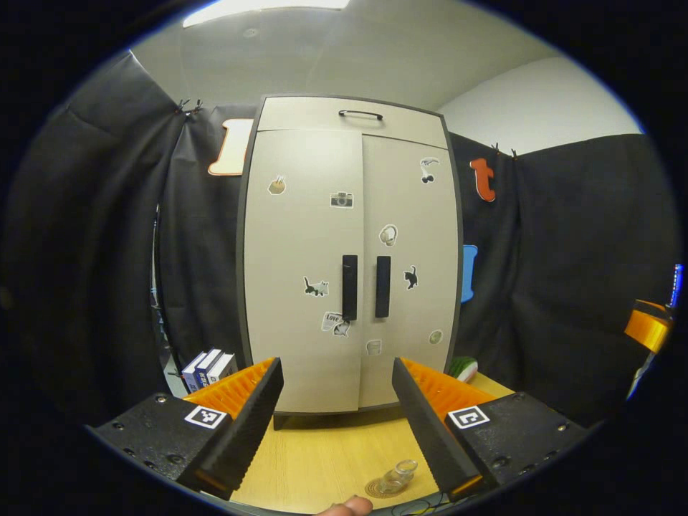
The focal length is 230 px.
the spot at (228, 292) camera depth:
73.1 centimeters
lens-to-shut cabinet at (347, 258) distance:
42.1 centimeters
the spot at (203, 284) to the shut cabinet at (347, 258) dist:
59.9 centimeters
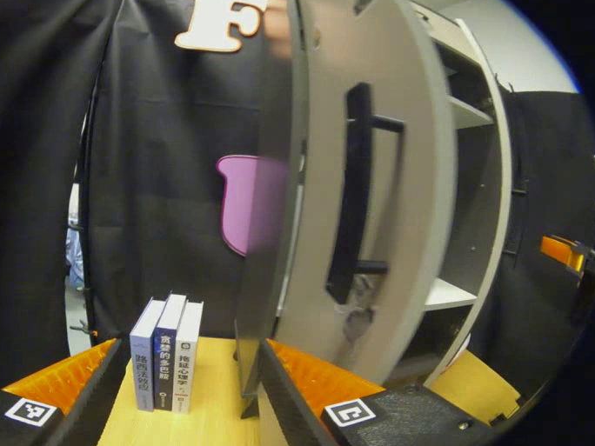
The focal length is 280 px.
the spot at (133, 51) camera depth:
50.4 centimeters
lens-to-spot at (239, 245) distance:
68.7 centimeters
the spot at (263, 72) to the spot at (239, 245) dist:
50.1 centimeters
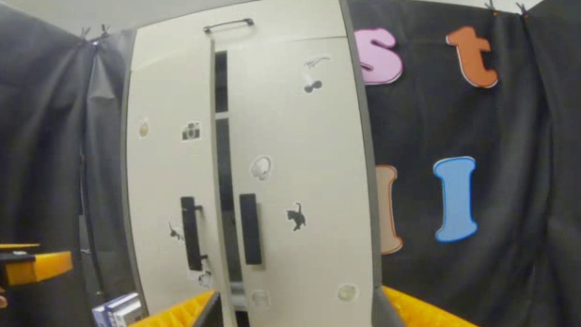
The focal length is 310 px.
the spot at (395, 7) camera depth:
92.7 centimeters
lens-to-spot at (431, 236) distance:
86.6 centimeters
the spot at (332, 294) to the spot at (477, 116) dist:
80.4 centimeters
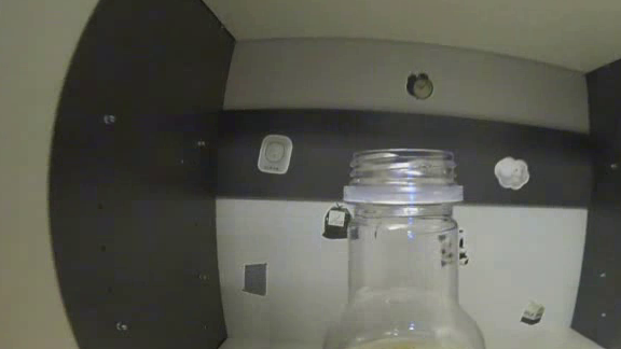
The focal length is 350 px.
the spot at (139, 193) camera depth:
24.8 centimeters
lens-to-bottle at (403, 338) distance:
9.4 centimeters
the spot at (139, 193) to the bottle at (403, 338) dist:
22.9 centimeters
